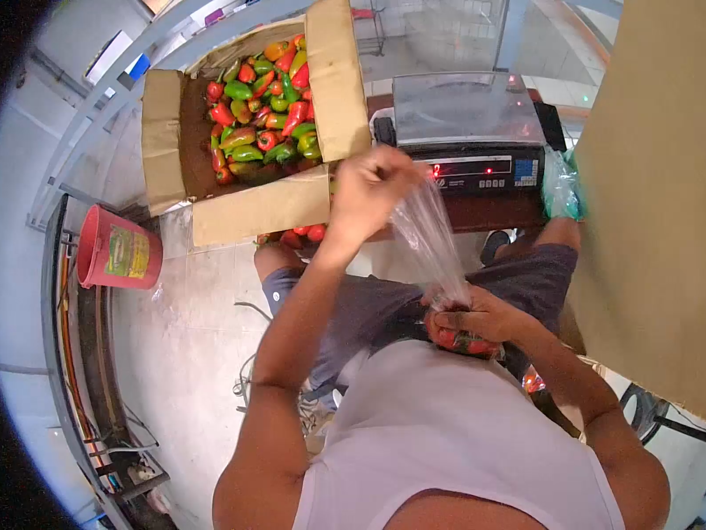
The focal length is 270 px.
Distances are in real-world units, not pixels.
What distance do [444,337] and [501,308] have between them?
3.39 inches

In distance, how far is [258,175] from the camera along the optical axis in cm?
54.7

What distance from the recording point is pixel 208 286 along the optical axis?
4.296 feet

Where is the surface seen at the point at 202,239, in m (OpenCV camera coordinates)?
(-0.299, -0.045, 0.475)

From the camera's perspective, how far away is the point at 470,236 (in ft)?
3.043

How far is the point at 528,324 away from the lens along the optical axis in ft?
0.978

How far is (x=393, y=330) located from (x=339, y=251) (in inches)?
9.95

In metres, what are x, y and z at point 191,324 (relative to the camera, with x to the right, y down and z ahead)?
(-0.920, 0.338, 1.313)

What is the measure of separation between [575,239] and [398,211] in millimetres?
409

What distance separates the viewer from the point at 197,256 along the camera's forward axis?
1375mm

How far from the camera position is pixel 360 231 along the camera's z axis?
0.288 meters

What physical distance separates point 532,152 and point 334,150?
1.458ft

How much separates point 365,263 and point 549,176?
768mm

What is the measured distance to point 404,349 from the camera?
377mm

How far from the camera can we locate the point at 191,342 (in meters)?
1.296

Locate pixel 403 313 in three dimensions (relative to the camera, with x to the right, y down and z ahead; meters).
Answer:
(0.092, 0.090, 0.497)

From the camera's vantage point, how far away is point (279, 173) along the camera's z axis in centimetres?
55.6

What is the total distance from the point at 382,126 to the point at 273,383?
0.639 m
